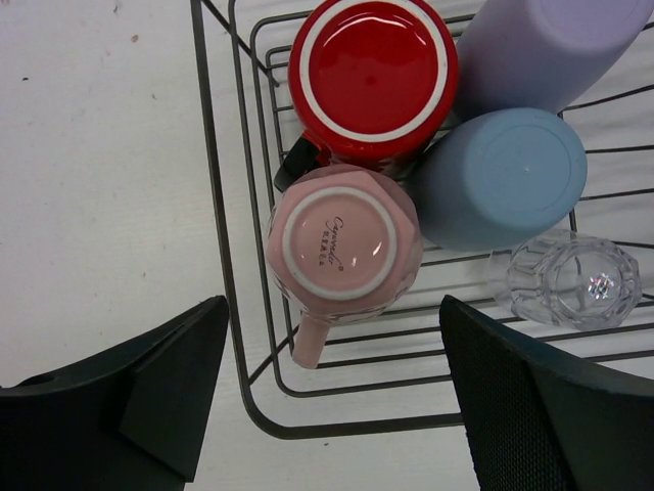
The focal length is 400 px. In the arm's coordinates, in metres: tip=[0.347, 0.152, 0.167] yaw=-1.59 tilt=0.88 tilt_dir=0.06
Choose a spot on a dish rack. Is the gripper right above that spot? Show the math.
Dish rack: at (380, 381)
Where the gripper would land: (335, 295)
Error right in the picture ~ 0.022 m
Error up in the picture ~ -0.081 m
Picture right, in the arm's axes = (cos(yaw), sin(yaw)) = (cos(-1.59), sin(-1.59)) = (-0.019, -1.000)
Picture up, in the arm's axes = (-sin(yaw), cos(yaw)) = (1.000, -0.019)
Move = error right * picture right + error up * picture up = 0.022 * (-0.019, -1.000) + (-0.081) * (1.000, -0.019) = (-0.081, -0.020) m
Target = tip + move = (0.347, 0.152) + (-0.081, -0.020) = (0.266, 0.132) m
Distance to move = sqrt((-0.081)**2 + (-0.020)**2) = 0.083 m
Lined up (within 0.02 m)? 0.083 >= 0.02, so no
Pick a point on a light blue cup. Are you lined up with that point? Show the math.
Light blue cup: at (505, 176)
Where the gripper would land: (335, 295)
Error right in the picture ~ 0.071 m
Error up in the picture ~ 0.049 m
Picture right, in the arm's axes = (cos(yaw), sin(yaw)) = (cos(-1.59), sin(-1.59)) = (-0.019, -1.000)
Picture up, in the arm's axes = (-sin(yaw), cos(yaw)) = (1.000, -0.019)
Move = error right * picture right + error up * picture up = 0.071 * (-0.019, -1.000) + 0.049 * (1.000, -0.019) = (0.048, -0.072) m
Target = tip + move = (0.347, 0.152) + (0.048, -0.072) = (0.395, 0.080) m
Distance to move = sqrt(0.048**2 + (-0.072)**2) = 0.087 m
Lined up (within 0.02 m)? 0.087 >= 0.02, so no
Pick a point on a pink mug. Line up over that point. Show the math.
Pink mug: at (343, 248)
Where the gripper would land: (335, 295)
Error right in the picture ~ 0.004 m
Error up in the picture ~ 0.020 m
Picture right, in the arm's axes = (cos(yaw), sin(yaw)) = (cos(-1.59), sin(-1.59)) = (-0.019, -1.000)
Picture up, in the arm's axes = (-sin(yaw), cos(yaw)) = (1.000, -0.019)
Move = error right * picture right + error up * picture up = 0.004 * (-0.019, -1.000) + 0.020 * (1.000, -0.019) = (0.020, -0.004) m
Target = tip + move = (0.347, 0.152) + (0.020, -0.004) = (0.367, 0.148) m
Distance to move = sqrt(0.020**2 + (-0.004)**2) = 0.02040 m
Already lined up (within 0.02 m)? 0.02040 >= 0.02, so no
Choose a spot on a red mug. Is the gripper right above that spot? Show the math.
Red mug: at (373, 69)
Where the gripper would land: (335, 295)
Error right in the picture ~ 0.016 m
Error up in the picture ~ 0.104 m
Picture right, in the arm's axes = (cos(yaw), sin(yaw)) = (cos(-1.59), sin(-1.59)) = (-0.019, -1.000)
Picture up, in the arm's axes = (-sin(yaw), cos(yaw)) = (1.000, -0.019)
Move = error right * picture right + error up * picture up = 0.016 * (-0.019, -1.000) + 0.104 * (1.000, -0.019) = (0.104, -0.018) m
Target = tip + move = (0.347, 0.152) + (0.104, -0.018) = (0.451, 0.134) m
Distance to move = sqrt(0.104**2 + (-0.018)**2) = 0.106 m
Lined up (within 0.02 m)? 0.106 >= 0.02, so no
